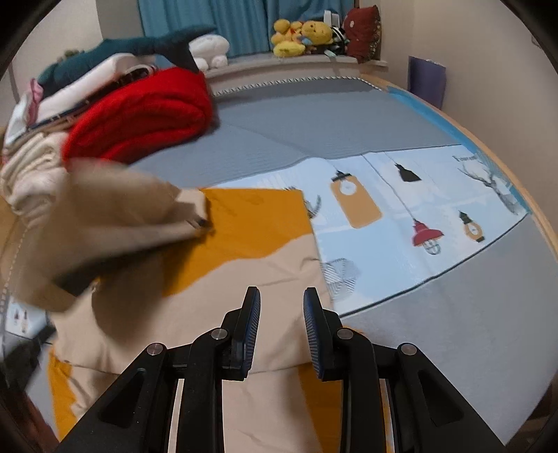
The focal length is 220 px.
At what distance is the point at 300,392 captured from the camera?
0.19 m

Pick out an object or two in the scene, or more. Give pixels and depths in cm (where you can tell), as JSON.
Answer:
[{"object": "dark red cushion", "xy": [361, 33]}, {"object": "bed", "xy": [348, 115], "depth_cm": 58.3}, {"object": "red blanket", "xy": [146, 111], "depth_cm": 44.0}, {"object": "purple panel", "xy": [427, 81], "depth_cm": 66.1}, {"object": "walls", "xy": [488, 41]}, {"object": "teal shark plush", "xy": [139, 47]}]

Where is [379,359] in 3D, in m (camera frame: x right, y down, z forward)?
(0.041, 0.050, 0.072)

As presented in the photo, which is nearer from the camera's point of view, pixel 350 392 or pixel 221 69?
pixel 350 392

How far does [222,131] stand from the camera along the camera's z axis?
1.944 feet

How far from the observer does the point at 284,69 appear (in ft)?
2.73

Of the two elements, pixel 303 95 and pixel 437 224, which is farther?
pixel 303 95

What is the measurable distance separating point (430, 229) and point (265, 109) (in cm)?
64.8

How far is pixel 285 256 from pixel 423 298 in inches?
8.16

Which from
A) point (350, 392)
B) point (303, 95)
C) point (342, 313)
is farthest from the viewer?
point (303, 95)

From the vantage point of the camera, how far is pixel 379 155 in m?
0.44

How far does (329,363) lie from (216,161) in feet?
1.68

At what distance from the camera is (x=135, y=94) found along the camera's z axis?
1.277 feet

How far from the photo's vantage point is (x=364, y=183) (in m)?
0.39

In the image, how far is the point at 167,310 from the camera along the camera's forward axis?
256 mm

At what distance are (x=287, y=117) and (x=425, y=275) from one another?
0.58m

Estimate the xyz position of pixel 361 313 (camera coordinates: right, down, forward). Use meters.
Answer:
(0.104, 0.097, 0.248)

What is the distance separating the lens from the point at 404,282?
263 millimetres
